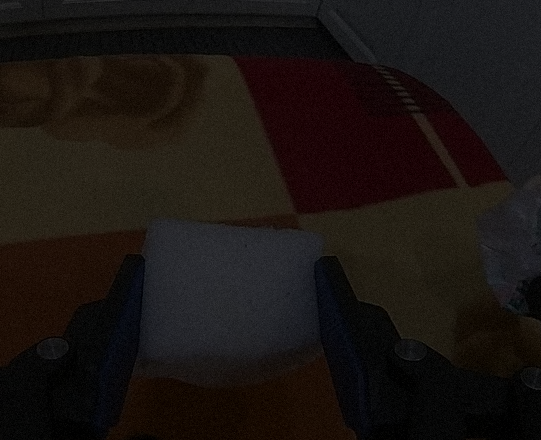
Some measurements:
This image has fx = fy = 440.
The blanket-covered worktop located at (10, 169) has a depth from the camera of 21 cm.
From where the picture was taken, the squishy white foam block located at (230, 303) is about 11 cm away.
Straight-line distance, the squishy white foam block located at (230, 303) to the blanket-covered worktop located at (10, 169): 17 cm.
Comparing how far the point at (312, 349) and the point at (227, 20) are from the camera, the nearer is the point at (312, 349).
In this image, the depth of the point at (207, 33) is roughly 129 cm.
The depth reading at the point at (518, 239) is 14 cm.
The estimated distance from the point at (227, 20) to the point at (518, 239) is 137 cm.
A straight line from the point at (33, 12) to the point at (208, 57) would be 109 cm long.
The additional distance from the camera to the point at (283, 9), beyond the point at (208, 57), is 104 cm.
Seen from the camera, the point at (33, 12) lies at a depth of 105 cm.
